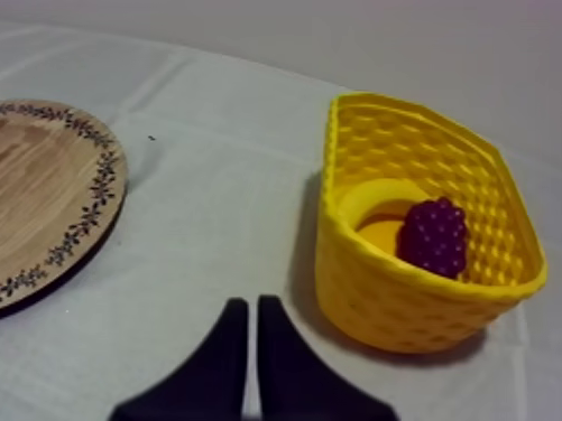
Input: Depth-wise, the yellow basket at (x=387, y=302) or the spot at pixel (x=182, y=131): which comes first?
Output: the yellow basket at (x=387, y=302)
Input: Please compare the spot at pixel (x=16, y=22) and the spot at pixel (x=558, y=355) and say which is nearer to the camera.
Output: the spot at pixel (x=558, y=355)
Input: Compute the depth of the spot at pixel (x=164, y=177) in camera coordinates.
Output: 41.4 centimetres
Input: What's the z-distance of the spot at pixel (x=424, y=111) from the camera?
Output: 40.5 centimetres
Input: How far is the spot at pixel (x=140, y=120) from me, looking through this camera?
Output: 47.5 centimetres
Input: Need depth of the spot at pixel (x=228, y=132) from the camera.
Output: 48.8 centimetres
